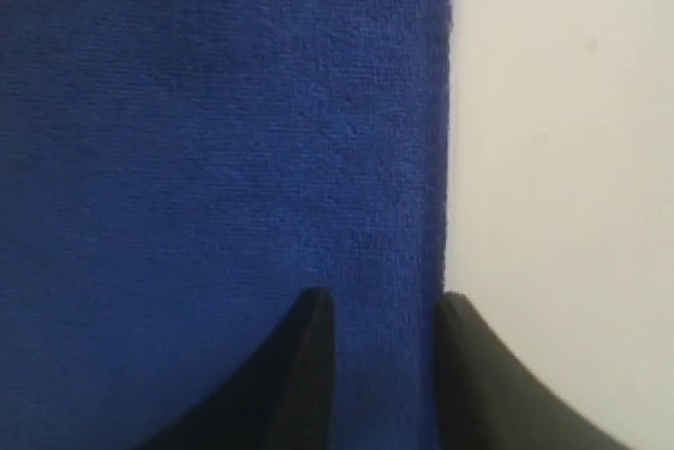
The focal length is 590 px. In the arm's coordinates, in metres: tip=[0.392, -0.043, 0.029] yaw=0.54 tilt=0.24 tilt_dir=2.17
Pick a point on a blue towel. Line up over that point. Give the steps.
Blue towel: pixel (218, 96)
Where the gripper would land: (380, 310)
Error right in the picture ≈ -0.038 m
Error up in the picture ≈ 0.047 m
Picture right, in the arm's axes = (cos(yaw), sin(yaw)) = (cos(0.54), sin(0.54)) = (0.858, 0.514)
Picture up, in the arm's axes = (-sin(yaw), cos(yaw)) = (-0.514, 0.858)
Move = error right × picture right + error up × picture up = -0.038 × (0.858, 0.514) + 0.047 × (-0.514, 0.858) = (-0.057, 0.021) m
New position = tip + move = (0.392, -0.043) + (-0.057, 0.021) = (0.335, -0.022) m
Distance to move = √((-0.057)² + 0.021²) = 0.061 m
Lined up before the move (within 0.02 m)? 0.061 ≥ 0.02, so no
